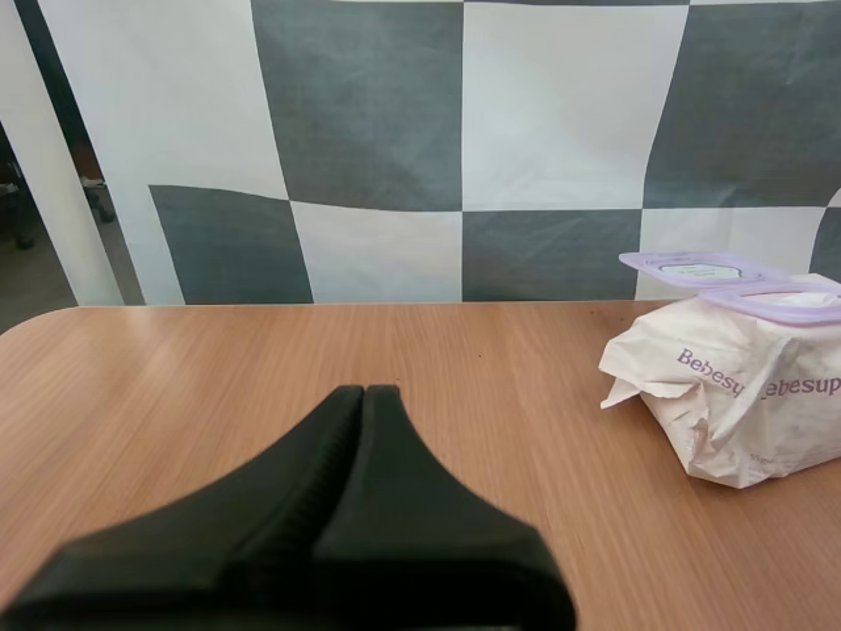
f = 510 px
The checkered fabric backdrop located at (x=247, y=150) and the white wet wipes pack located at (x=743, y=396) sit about 40.3 centimeters from each other.
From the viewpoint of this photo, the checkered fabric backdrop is 43.5 centimeters away.
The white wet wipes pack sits 24.4 centimeters from the camera.
